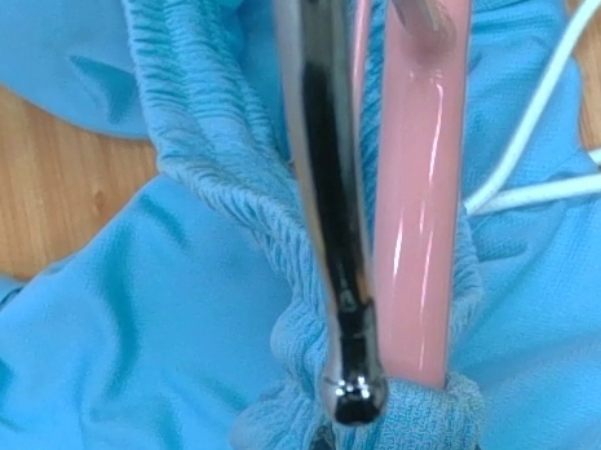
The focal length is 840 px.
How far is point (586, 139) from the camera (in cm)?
31.6
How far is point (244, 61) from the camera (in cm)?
30.0
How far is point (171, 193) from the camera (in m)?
0.329
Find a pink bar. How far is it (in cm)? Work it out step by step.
Location: (425, 61)
Endpoints: (380, 128), (461, 133)
Apparent size = sqrt((461 - 380)**2 + (133 - 128)**2) = 81 px
Physical size ~ 1.1 cm
Distance from the camera = focal length * physical size / apparent size = 840 * 1.1 / 81 = 11.4 cm
